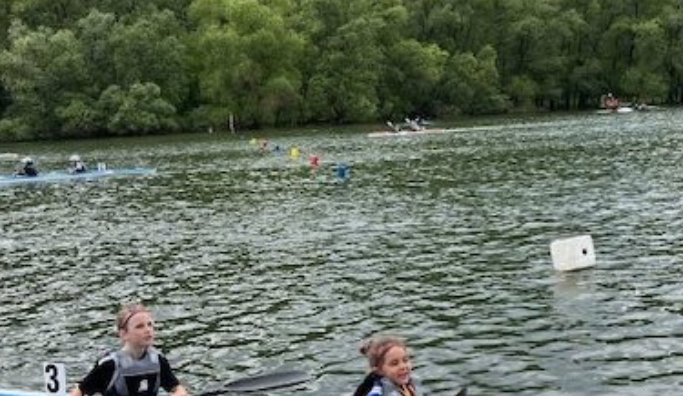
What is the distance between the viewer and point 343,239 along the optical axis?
94.2ft

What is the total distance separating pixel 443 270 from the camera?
23240 mm

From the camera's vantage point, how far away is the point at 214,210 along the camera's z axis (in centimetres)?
3717

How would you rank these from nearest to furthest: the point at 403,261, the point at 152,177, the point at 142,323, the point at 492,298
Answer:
1. the point at 142,323
2. the point at 492,298
3. the point at 403,261
4. the point at 152,177

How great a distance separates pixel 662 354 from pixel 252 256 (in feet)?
45.7

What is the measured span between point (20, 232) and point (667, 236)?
21.3 m

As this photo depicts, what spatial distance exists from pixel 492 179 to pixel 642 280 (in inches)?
835

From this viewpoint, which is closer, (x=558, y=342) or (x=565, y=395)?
(x=565, y=395)

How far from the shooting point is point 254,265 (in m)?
25.7

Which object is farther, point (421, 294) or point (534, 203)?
point (534, 203)

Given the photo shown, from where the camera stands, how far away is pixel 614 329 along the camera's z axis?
56.1 ft

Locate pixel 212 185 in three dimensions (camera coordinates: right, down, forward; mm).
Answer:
(-5881, -557, 46530)

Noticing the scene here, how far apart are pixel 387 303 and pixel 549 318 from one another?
3.58 meters

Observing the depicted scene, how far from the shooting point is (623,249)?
24431 mm

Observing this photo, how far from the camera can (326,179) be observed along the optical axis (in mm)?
45692

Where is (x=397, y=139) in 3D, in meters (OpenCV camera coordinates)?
(4.05, -4.14, 71.31)

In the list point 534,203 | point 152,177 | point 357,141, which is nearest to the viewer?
point 534,203

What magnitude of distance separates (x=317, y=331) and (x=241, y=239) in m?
11.8

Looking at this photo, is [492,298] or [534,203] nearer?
[492,298]

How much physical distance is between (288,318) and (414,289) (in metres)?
3.17

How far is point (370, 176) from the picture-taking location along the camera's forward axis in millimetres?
46653

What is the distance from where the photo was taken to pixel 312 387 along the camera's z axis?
15461 millimetres

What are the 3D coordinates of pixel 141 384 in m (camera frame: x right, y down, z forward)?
(-2.59, 2.42, 13.12)
